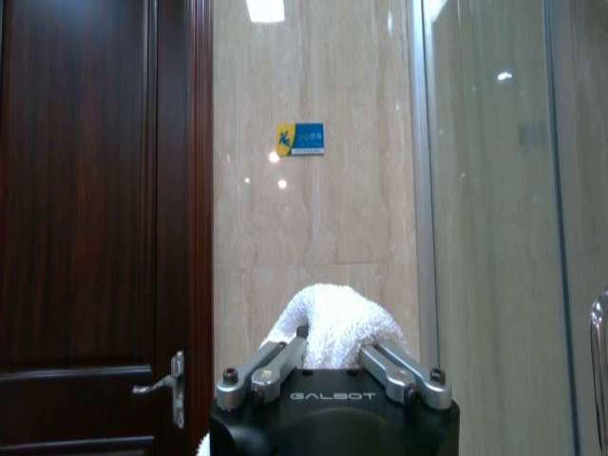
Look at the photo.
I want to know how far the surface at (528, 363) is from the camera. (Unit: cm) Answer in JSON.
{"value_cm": 45.6}

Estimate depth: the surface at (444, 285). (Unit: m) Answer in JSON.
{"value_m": 0.717}

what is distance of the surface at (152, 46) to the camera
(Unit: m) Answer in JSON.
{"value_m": 0.874}

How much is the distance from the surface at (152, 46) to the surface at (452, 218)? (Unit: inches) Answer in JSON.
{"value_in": 34.5}

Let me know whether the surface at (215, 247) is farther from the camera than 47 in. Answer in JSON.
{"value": false}

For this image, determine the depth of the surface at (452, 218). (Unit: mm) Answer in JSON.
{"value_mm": 720}

